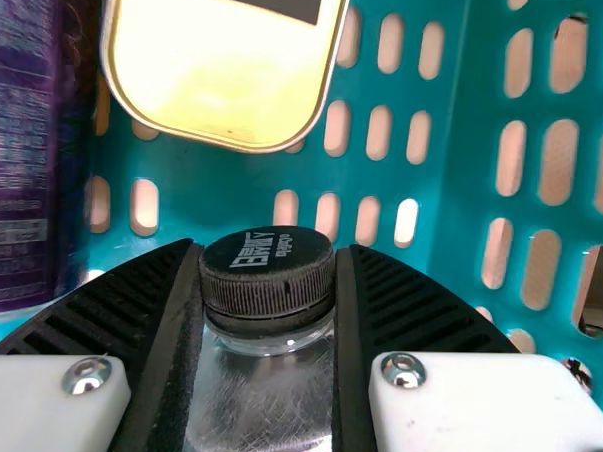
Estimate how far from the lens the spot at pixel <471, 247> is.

The spot at pixel <471, 247> sits about 17.2 cm away.

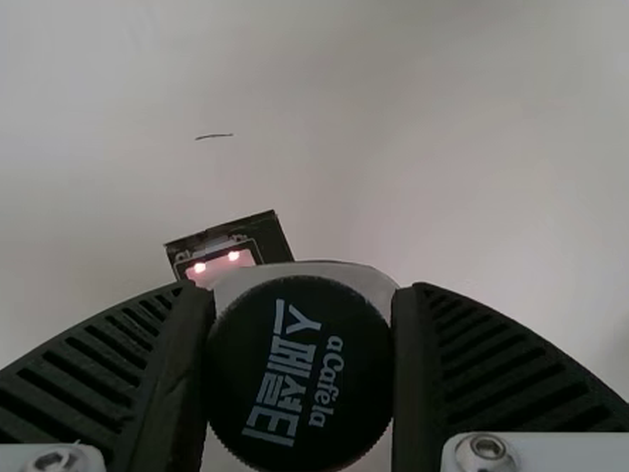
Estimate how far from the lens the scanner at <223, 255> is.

The scanner at <223, 255> sits about 33.2 cm away.

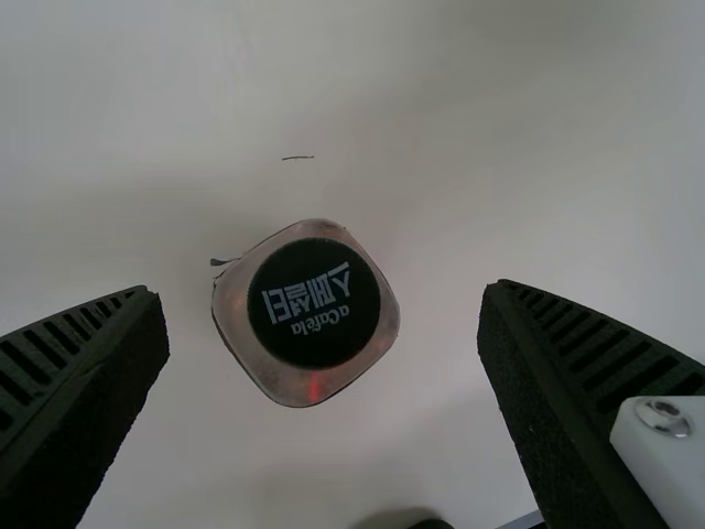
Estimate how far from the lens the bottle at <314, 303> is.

The bottle at <314, 303> sits about 12.0 cm away.

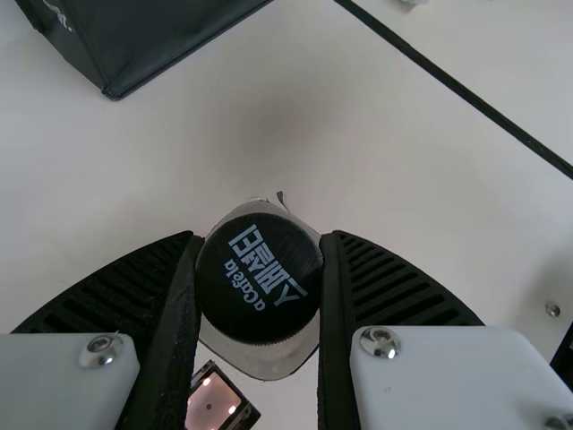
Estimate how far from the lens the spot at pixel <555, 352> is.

The spot at pixel <555, 352> sits about 30.6 cm away.

